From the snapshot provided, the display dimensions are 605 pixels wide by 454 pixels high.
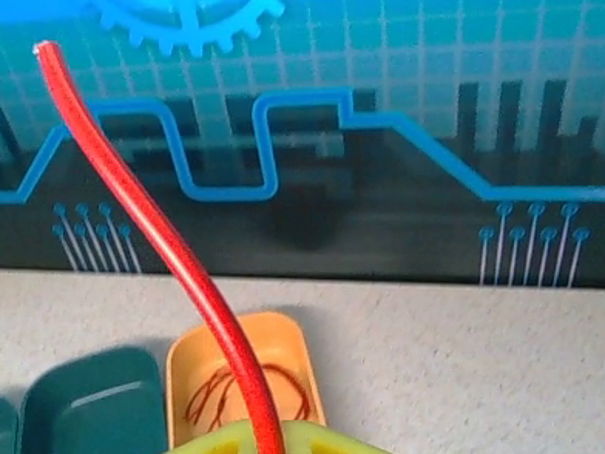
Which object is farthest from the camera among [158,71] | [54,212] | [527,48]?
[54,212]

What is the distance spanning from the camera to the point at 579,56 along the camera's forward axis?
613 mm

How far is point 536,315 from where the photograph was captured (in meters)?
0.775

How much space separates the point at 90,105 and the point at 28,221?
10.11 inches

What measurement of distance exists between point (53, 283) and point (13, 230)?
4.00 inches

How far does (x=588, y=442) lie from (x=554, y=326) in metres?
0.156

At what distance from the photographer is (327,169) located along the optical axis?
747 mm

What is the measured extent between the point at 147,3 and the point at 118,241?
37.5cm

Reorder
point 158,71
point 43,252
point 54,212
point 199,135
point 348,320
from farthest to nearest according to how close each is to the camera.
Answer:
point 43,252, point 54,212, point 348,320, point 199,135, point 158,71

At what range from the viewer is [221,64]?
2.219ft

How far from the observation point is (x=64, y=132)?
0.769 m

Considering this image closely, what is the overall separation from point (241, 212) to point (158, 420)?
0.285 m

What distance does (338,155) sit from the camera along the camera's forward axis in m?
0.733

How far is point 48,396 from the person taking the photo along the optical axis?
0.713 m

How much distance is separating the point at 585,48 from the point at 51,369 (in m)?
0.683

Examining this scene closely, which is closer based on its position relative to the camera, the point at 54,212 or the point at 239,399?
the point at 239,399

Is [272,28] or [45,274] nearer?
[272,28]

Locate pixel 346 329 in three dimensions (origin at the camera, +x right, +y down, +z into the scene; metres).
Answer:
(0.056, 0.134, 0.792)

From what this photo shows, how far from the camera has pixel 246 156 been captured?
0.753m

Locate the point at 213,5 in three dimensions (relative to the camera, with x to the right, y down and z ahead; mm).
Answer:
(-94, -234, 634)

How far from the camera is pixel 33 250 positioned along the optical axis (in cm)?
93.1

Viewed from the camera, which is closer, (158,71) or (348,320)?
(158,71)

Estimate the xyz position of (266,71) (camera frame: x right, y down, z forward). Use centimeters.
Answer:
(-4.1, -17.3, 67.4)
